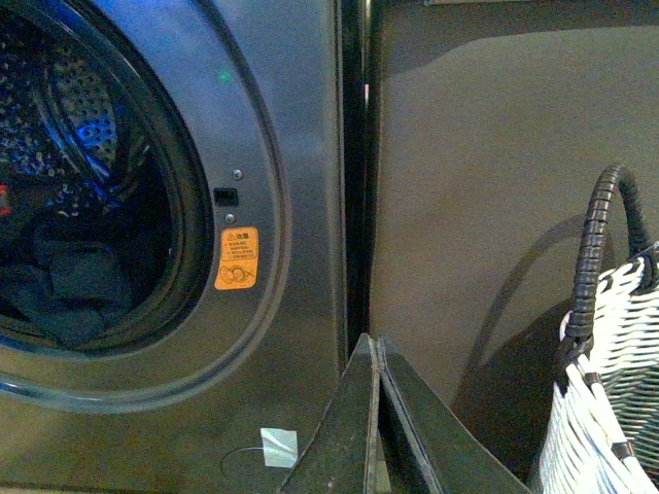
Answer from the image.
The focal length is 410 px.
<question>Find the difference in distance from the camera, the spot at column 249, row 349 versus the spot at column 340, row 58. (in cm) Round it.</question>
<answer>~13 centimetres</answer>
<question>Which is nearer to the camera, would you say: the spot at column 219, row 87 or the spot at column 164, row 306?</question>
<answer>The spot at column 219, row 87</answer>
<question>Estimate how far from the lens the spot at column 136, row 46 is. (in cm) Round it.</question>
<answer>~27 centimetres</answer>
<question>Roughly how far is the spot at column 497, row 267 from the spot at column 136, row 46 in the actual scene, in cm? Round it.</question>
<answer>~30 centimetres</answer>
